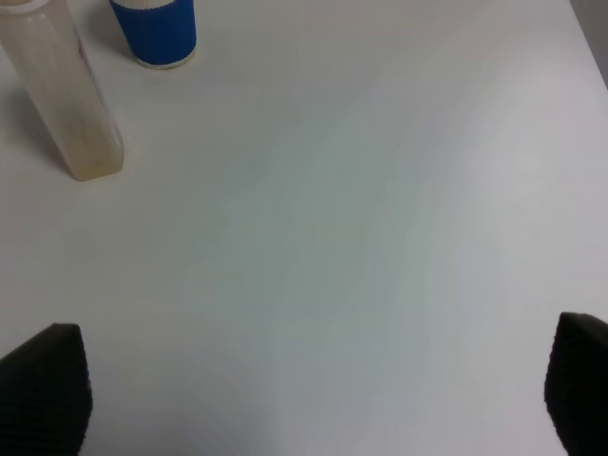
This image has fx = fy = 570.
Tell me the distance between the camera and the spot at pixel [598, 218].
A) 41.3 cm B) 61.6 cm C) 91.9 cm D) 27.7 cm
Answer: A
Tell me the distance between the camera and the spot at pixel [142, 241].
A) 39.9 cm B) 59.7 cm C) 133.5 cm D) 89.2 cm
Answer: A
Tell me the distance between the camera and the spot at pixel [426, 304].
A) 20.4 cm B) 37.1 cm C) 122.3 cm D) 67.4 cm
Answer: B
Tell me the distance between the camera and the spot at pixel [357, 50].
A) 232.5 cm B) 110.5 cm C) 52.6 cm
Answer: C
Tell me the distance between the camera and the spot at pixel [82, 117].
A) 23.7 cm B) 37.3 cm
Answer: B
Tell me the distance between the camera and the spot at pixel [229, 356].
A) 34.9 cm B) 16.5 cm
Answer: A
